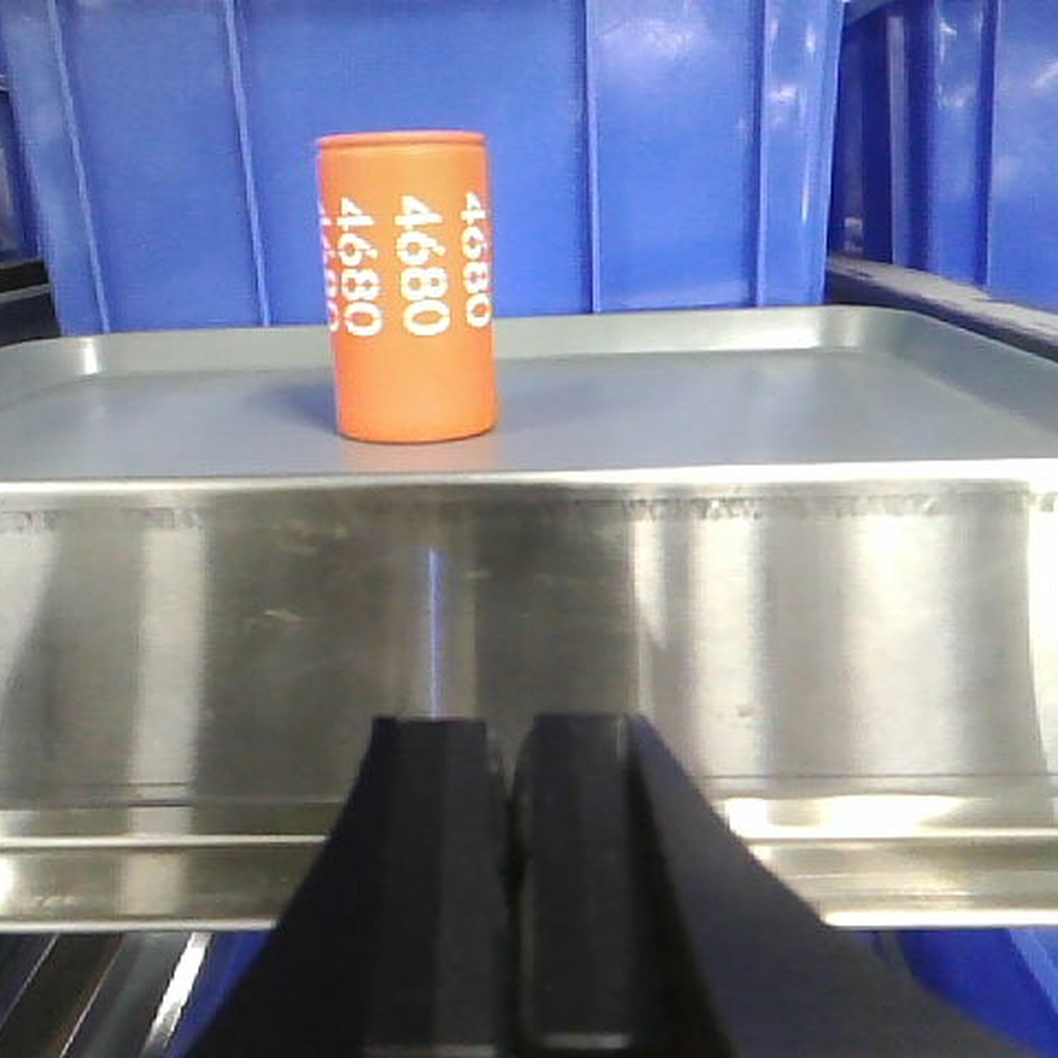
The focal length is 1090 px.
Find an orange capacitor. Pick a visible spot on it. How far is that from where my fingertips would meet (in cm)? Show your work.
Where the fingertips would meet: at (498, 765), depth ~ 12.0 cm
Orange capacitor: at (406, 225), depth ~ 27.8 cm
Forward = object depth - fingertip depth = 27.8 - 12.0 = 15.8 cm
Right of the fingertips ~ -2.3 cm
Down from the fingertips ~ -9.8 cm
Distance = sqrt(forward**2 + right**2 + down**2) = sqrt(15.8**2 + (-2.3)**2 + (-9.8)**2) = 18.7 cm
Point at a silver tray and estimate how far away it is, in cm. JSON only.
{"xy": [882, 556], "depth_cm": 19.4}
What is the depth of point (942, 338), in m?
0.37
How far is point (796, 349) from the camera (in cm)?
43.1
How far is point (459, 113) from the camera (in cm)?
43.1
